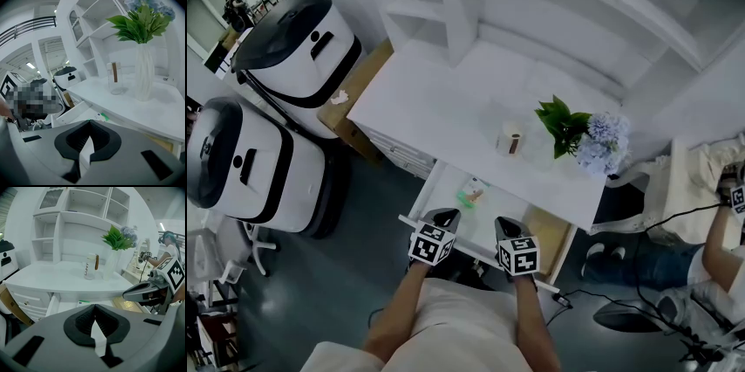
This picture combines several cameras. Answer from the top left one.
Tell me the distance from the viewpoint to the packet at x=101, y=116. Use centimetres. 30.8
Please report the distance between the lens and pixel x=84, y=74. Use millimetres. 1275
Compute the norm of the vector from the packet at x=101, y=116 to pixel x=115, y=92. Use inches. 6.4
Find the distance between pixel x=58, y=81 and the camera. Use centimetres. 99.9
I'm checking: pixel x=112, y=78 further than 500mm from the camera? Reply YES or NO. NO
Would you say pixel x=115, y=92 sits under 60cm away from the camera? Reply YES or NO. YES
